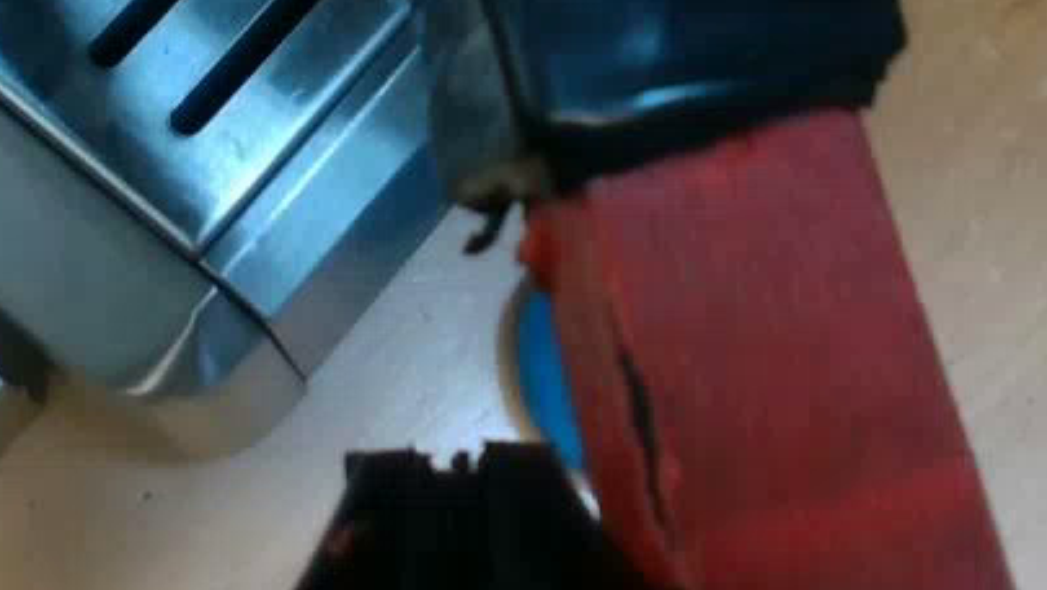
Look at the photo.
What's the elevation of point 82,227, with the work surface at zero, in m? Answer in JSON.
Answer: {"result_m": 0.055}
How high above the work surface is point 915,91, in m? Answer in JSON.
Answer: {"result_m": 0.000}
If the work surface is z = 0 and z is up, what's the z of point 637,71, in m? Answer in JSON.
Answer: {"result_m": 0.190}
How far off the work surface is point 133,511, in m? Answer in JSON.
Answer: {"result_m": 0.000}
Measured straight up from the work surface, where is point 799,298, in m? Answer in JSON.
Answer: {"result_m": 0.187}
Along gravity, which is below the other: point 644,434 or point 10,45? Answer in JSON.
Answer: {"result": "point 10,45"}
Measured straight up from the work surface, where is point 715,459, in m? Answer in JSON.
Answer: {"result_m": 0.186}
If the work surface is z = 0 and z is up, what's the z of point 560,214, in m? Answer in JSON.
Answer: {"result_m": 0.183}
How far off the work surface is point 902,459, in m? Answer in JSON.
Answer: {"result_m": 0.186}
